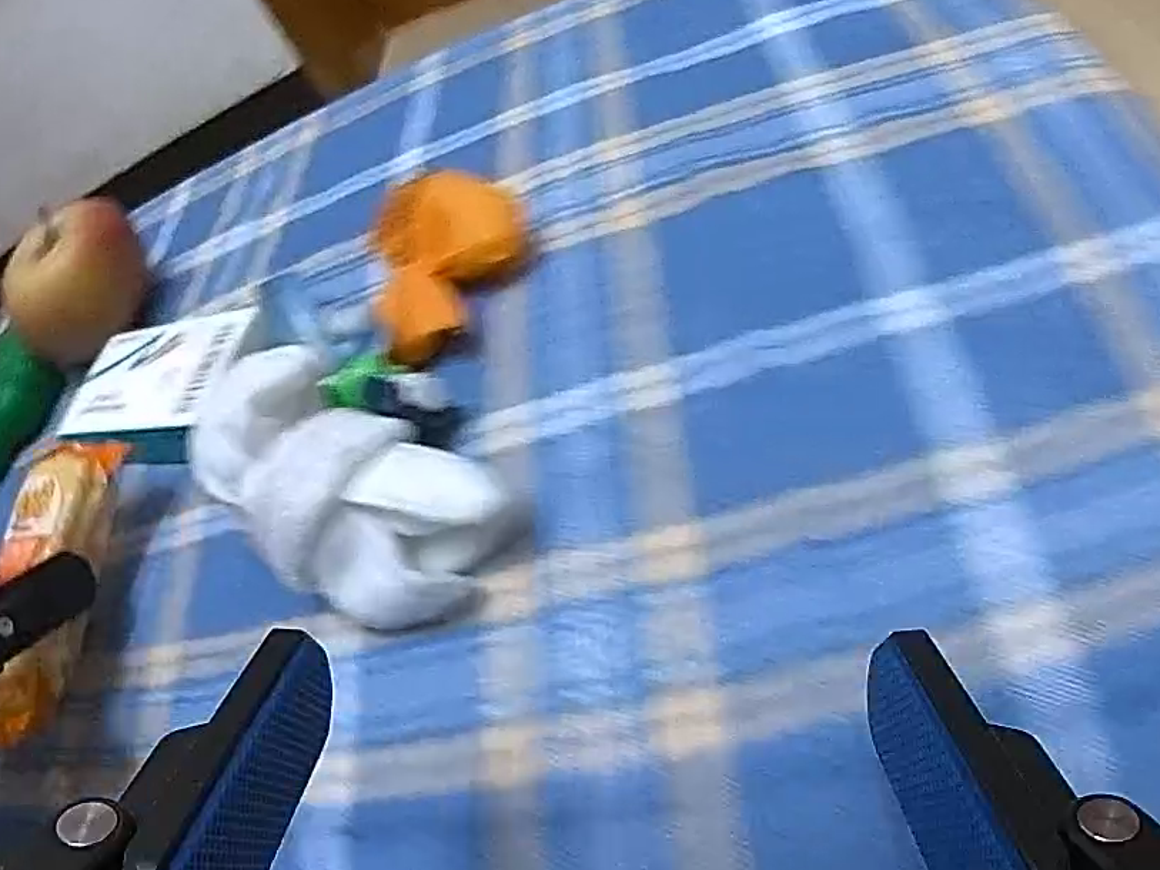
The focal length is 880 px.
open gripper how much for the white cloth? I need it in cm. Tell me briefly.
My estimate is 4.6 cm.
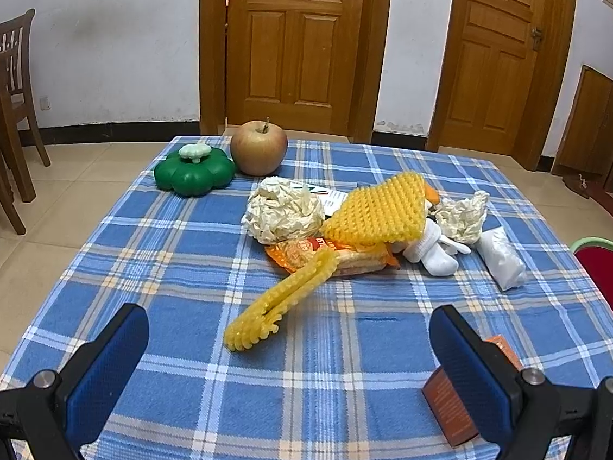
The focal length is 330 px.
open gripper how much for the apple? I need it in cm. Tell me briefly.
My estimate is 6.5 cm.
